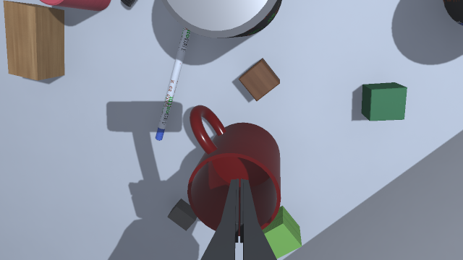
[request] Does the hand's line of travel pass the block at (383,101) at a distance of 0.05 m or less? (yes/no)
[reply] No.
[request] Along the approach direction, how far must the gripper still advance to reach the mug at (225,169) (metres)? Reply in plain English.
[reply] Only counting the approach direction, the mug at (225,169) is forward of the fingertip plane by 0.117 m.
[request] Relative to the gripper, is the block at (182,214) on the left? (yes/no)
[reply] Yes.
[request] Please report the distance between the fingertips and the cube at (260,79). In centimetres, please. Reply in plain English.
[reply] The straight-line distance between the gripper tips and the cube at (260,79) is 12.5 cm.
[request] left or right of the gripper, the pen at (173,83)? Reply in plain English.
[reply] With respect to the fingers, the pen at (173,83) is located on the left.
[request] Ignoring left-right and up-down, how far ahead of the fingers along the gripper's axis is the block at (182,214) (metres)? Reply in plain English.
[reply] Depth-wise, along the approach, the block at (182,214) lies in front of the fingers by 0.093 m.
